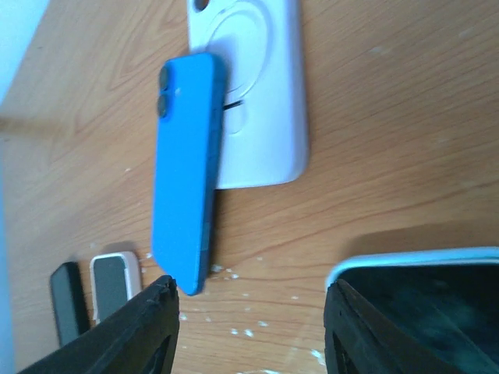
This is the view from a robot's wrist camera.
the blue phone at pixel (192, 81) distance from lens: 0.177m.
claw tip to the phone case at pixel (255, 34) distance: 0.128m.
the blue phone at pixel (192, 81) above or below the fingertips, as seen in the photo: Above.
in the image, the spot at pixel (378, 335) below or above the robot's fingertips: Below.
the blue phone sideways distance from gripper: Left 0.036m.
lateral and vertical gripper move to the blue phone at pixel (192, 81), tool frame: Left 0.036m and up 0.045m.
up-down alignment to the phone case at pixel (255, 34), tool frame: Up 0.069m.
